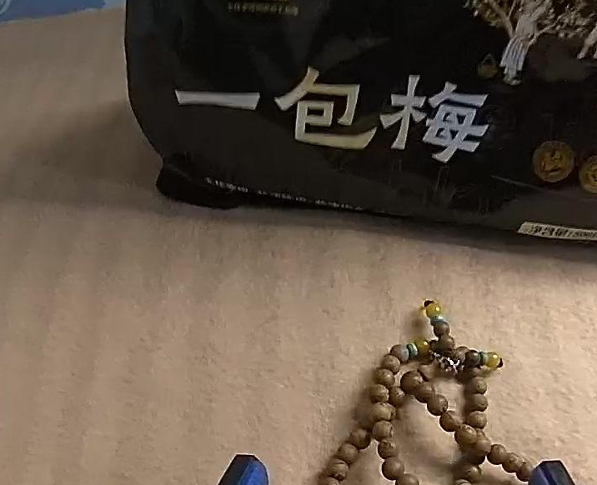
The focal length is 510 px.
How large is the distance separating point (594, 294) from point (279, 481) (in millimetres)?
151

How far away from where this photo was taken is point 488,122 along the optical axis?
17.5 cm

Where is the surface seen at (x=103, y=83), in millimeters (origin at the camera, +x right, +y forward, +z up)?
(-111, 268, 92)

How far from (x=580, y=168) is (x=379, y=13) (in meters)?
0.096

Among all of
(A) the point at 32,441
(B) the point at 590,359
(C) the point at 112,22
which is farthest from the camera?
(C) the point at 112,22

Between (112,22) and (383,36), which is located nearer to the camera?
(383,36)

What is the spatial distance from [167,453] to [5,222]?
13.0 cm

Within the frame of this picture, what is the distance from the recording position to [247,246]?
19.9 centimetres

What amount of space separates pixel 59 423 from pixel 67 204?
98 millimetres

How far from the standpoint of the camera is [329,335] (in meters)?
0.176

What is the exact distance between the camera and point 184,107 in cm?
17.8

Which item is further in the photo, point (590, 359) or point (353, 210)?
point (353, 210)

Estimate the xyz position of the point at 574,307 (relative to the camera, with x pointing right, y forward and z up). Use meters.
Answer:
(0.112, 0.188, -0.024)

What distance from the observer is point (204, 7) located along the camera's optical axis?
157mm

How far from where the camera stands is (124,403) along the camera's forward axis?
15.6 cm

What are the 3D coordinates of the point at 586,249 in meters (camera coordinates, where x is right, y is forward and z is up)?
(0.131, 0.210, 0.001)

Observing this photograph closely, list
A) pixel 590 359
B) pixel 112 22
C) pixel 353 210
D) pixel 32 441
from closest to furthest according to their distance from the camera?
pixel 32 441 < pixel 590 359 < pixel 353 210 < pixel 112 22

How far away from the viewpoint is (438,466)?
0.145 m

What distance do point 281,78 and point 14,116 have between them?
173mm

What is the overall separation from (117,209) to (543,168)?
0.561 ft

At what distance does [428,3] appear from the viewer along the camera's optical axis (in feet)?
0.500

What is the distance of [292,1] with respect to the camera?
156 mm
